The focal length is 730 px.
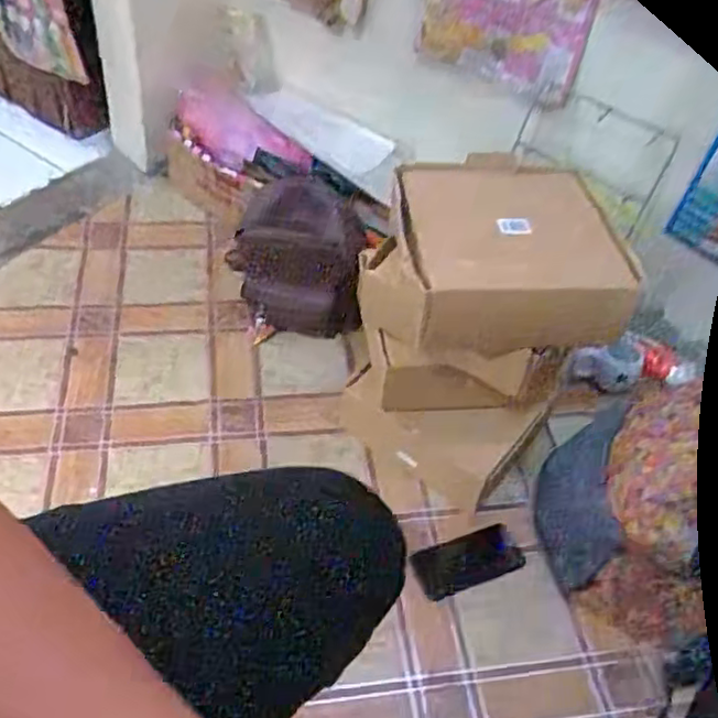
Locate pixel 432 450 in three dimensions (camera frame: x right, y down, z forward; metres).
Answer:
(0.113, 0.142, 1.121)

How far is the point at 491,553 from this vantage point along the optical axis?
3.460ft

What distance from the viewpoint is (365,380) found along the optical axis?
112.7 cm

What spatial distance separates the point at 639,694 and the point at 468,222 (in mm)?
657

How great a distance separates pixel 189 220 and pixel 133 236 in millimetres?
123

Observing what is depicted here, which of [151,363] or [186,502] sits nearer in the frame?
[186,502]

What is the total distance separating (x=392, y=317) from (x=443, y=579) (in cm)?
38.2

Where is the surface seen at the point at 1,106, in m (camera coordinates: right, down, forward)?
(-0.869, -0.615, 1.766)

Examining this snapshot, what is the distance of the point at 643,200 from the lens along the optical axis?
3.755 ft

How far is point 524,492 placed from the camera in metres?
1.084

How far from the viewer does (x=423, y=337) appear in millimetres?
905

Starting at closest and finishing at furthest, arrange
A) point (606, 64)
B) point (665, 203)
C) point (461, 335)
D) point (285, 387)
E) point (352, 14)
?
point (461, 335) < point (606, 64) < point (665, 203) < point (285, 387) < point (352, 14)

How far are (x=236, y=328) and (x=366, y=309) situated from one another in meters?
0.354

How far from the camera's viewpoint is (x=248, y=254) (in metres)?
1.428

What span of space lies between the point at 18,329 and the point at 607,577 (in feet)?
3.454

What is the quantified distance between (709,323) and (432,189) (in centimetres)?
59.0

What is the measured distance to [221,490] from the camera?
0.496 meters

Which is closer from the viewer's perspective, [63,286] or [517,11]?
[517,11]

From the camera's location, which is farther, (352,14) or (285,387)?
(352,14)

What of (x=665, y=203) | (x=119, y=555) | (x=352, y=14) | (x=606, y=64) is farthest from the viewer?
(x=352, y=14)

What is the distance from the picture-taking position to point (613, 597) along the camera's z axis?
983 mm

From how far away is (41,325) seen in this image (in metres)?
1.315

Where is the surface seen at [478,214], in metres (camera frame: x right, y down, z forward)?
(0.167, -0.202, 1.013)
